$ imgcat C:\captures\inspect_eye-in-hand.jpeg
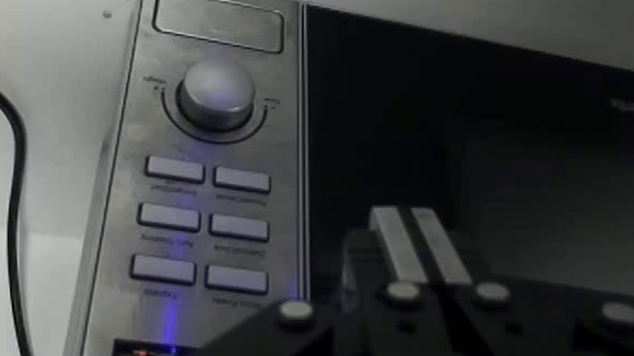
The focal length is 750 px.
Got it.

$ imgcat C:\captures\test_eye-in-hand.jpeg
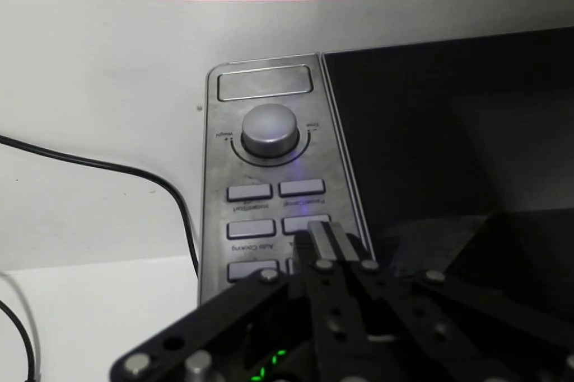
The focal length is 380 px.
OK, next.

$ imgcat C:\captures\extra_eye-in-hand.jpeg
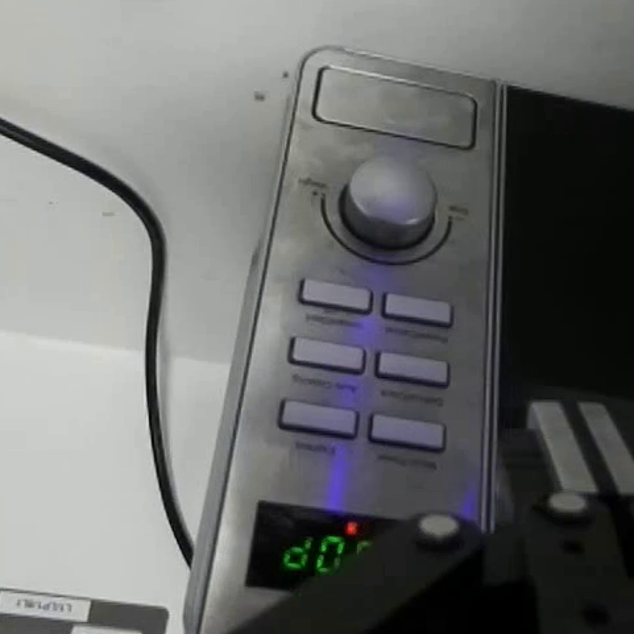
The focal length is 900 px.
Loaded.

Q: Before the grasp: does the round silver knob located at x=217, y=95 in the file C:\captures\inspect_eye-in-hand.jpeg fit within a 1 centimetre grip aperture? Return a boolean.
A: false
